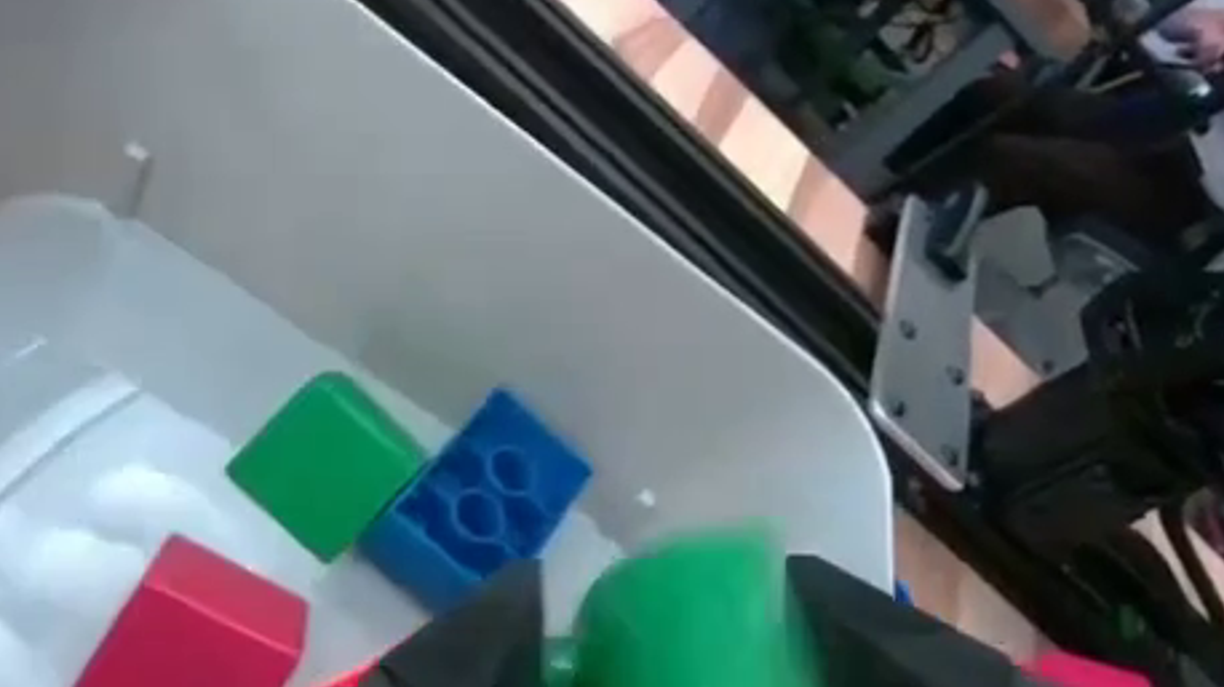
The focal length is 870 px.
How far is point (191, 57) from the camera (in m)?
0.190
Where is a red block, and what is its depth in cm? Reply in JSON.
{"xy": [188, 648], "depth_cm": 14.9}
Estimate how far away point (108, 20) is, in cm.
18.1
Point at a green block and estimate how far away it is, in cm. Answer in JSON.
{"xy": [685, 680], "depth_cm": 9.1}
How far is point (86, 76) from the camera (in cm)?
18.6
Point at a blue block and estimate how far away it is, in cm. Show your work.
Position in the image: (485, 495)
Edge pixels: (409, 589), (551, 434)
Apparent size = sqrt((551 - 409)**2 + (589 - 434)**2) = 210 px
Actual size ~ 5.1 cm
Distance = focal length * actual size / apparent size = 870 * 5.1 / 210 = 21.1 cm
